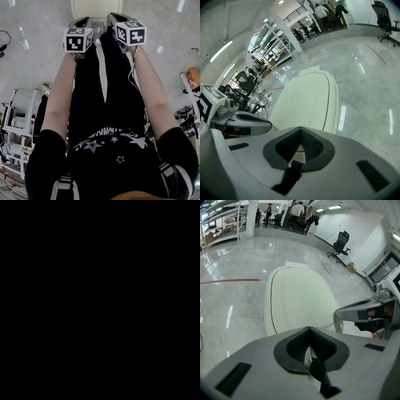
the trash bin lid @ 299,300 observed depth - 15.0cm
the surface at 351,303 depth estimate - 86.5cm
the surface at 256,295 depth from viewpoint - 52.2cm
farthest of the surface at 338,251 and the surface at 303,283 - The surface at 338,251
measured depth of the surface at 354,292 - 110.8cm
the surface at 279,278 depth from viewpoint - 15.9cm
